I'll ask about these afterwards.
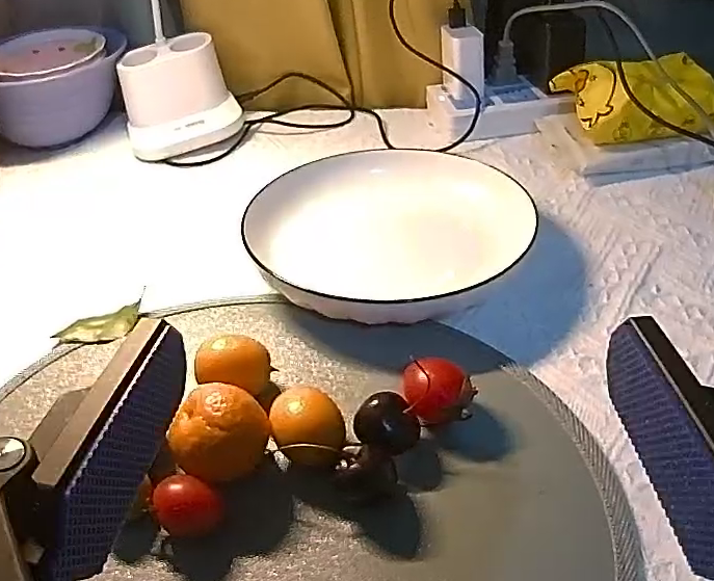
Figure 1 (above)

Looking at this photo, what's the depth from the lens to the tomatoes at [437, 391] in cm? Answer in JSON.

{"result_cm": 27.8}

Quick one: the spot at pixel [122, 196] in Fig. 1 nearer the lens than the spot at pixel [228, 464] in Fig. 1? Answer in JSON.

{"result": false}

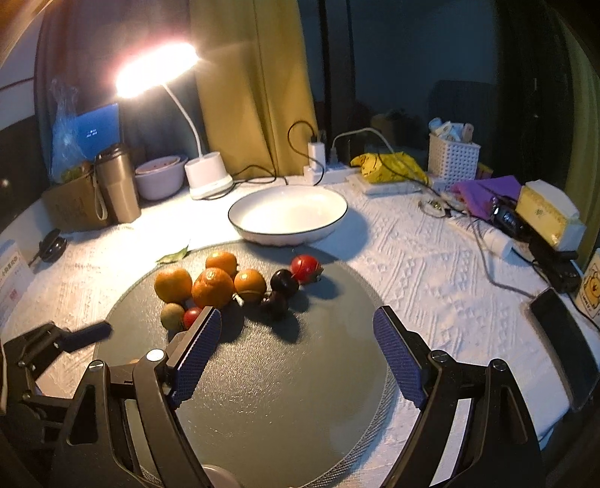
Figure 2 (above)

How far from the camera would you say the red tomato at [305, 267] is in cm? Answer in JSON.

{"result_cm": 23.1}

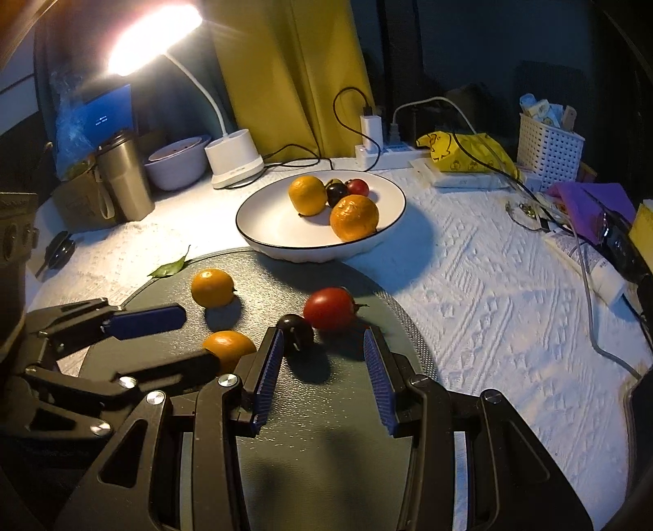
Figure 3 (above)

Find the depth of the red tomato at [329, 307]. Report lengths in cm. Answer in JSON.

{"result_cm": 15.5}

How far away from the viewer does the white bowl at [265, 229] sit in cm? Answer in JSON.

{"result_cm": 26.6}

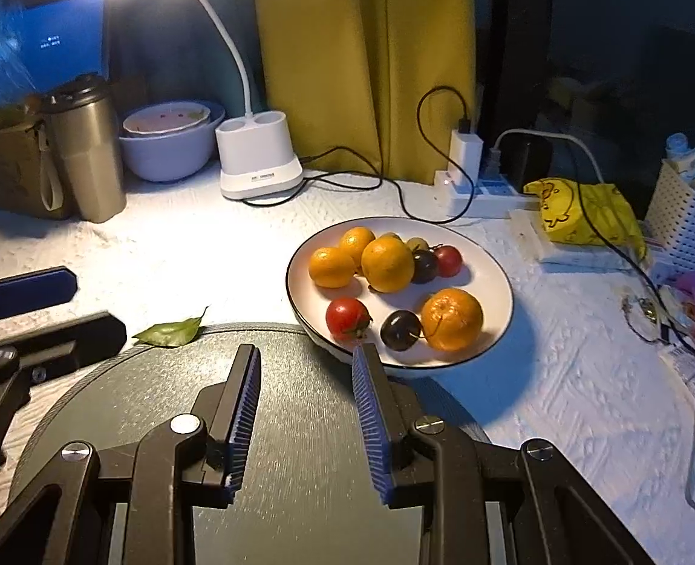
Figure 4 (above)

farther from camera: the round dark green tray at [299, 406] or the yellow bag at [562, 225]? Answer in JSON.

{"result": "yellow bag"}

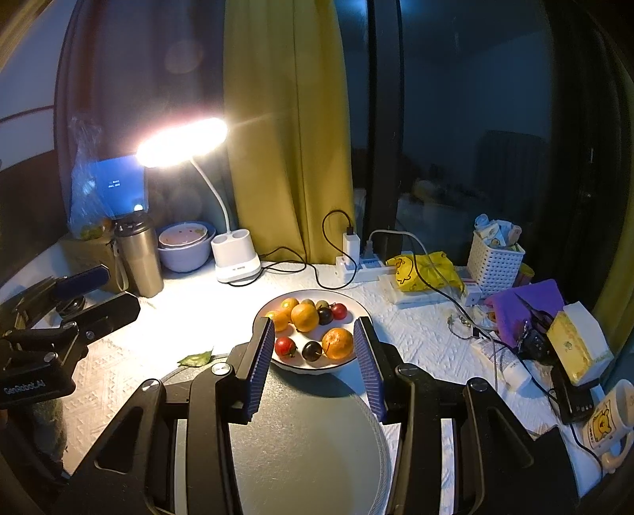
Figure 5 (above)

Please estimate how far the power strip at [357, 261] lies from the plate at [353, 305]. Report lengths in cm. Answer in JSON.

{"result_cm": 12.9}

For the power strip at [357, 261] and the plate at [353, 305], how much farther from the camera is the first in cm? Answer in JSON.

{"result_cm": 10.4}

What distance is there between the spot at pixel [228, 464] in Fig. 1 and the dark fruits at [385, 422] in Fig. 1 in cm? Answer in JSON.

{"result_cm": 6.7}

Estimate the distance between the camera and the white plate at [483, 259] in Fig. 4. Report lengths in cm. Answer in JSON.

{"result_cm": 31.5}

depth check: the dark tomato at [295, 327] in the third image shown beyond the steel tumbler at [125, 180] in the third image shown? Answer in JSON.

{"result": false}

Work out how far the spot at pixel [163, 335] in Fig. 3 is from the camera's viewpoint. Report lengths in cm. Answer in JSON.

{"result_cm": 18.1}

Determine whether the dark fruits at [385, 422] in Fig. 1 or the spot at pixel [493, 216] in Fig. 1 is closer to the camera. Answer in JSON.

{"result": "dark fruits at [385, 422] in Fig. 1"}

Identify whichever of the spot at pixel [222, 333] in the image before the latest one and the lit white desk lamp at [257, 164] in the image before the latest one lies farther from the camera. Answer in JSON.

{"result": "lit white desk lamp at [257, 164] in the image before the latest one"}

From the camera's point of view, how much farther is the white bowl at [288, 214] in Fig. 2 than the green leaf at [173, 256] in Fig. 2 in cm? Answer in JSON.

{"result_cm": 7.3}

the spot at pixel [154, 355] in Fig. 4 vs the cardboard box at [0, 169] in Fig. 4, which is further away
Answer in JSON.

{"result": "cardboard box at [0, 169] in Fig. 4"}

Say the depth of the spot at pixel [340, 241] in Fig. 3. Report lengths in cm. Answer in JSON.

{"result_cm": 23.5}

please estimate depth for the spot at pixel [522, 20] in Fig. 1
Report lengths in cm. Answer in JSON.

{"result_cm": 50.5}

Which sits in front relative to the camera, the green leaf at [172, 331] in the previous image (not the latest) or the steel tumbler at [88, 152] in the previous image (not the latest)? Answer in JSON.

{"result": "green leaf"}

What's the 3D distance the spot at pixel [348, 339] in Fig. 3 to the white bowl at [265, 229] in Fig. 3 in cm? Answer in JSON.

{"result_cm": 15.7}

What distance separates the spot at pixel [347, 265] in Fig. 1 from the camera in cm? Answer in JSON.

{"result_cm": 38.7}

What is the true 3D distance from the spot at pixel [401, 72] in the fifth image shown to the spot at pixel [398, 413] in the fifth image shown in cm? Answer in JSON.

{"result_cm": 57.8}

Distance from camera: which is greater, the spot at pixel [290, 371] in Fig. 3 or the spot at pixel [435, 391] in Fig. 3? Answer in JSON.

{"result": "spot at pixel [290, 371] in Fig. 3"}

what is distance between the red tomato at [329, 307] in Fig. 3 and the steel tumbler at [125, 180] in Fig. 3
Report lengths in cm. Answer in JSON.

{"result_cm": 41.1}

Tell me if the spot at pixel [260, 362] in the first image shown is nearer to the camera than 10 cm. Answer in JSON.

{"result": false}

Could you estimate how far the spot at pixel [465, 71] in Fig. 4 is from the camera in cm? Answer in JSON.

{"result_cm": 34.8}

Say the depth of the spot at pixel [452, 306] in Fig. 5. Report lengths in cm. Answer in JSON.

{"result_cm": 40.6}

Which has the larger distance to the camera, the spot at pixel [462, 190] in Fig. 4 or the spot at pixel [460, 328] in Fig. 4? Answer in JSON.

{"result": "spot at pixel [462, 190] in Fig. 4"}

